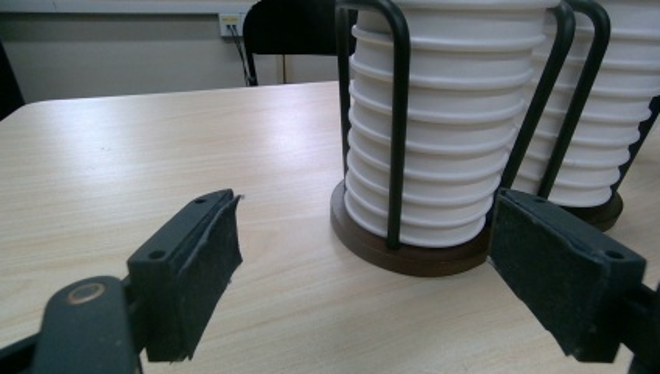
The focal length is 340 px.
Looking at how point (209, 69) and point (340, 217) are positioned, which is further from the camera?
point (209, 69)

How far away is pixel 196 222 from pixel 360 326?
10.5 cm

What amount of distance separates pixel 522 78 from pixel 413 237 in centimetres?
9.2

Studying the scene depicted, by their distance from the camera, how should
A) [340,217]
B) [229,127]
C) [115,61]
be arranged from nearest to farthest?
1. [340,217]
2. [229,127]
3. [115,61]

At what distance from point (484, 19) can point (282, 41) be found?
973 millimetres

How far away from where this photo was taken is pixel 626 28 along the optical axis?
0.537 ft

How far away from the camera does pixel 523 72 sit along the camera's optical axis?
0.148 meters

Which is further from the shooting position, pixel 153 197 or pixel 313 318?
pixel 153 197

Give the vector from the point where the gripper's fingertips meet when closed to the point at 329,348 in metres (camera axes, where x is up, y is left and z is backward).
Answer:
(-0.062, 0.010, -0.032)

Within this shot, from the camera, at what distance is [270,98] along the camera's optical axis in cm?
44.8

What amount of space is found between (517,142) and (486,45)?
68 millimetres

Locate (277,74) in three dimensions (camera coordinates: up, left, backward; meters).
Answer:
(0.514, 0.238, -1.531)

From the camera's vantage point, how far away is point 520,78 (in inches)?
5.72

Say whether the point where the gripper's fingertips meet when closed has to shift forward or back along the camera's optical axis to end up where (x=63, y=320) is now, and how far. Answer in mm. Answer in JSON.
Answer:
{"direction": "back", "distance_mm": 59}

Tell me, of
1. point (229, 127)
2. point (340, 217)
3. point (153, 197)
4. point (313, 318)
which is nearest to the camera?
point (313, 318)

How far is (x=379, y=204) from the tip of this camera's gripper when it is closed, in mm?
71

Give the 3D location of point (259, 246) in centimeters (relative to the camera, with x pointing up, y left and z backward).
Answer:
(-3.5, 4.2, -20.0)

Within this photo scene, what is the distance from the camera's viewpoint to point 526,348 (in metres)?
0.147

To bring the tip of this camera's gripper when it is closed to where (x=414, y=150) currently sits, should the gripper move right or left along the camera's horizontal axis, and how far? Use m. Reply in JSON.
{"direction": "right", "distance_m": 0.029}

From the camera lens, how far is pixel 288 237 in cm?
20.8

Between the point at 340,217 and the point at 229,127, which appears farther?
the point at 229,127

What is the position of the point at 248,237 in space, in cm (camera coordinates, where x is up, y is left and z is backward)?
(-3.1, 5.0, -20.7)

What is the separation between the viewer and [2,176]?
263 mm

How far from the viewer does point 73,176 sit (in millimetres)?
265

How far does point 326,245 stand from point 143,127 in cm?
26.7

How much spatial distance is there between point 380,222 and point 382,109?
0.063 m

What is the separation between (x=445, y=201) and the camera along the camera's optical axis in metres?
0.168
